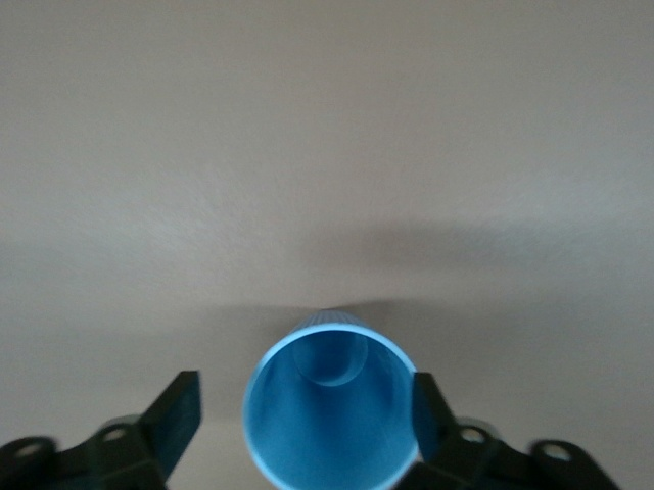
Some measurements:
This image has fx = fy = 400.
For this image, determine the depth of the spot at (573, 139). The camera's distance to the spot at (573, 139) comes out to 27 centimetres.
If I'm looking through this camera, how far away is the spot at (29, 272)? The depth of the spot at (29, 272) is 26 centimetres.
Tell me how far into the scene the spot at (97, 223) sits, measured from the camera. Seen from the camera, the spot at (97, 223) lies at a depth of 27 centimetres.
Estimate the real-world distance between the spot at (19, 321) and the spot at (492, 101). As the crow flies, the spot at (19, 321) to the spot at (492, 101) is 35 centimetres.
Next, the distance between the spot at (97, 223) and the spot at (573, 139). Straight-line distance, the spot at (97, 223) to the spot at (573, 139): 33 centimetres.
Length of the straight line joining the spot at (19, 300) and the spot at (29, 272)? distance from the spot at (19, 300) to the spot at (29, 272) is roughly 2 centimetres
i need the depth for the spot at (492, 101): Measured from the camera, the spot at (492, 101) is 27 centimetres away.
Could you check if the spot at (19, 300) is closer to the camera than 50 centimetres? yes
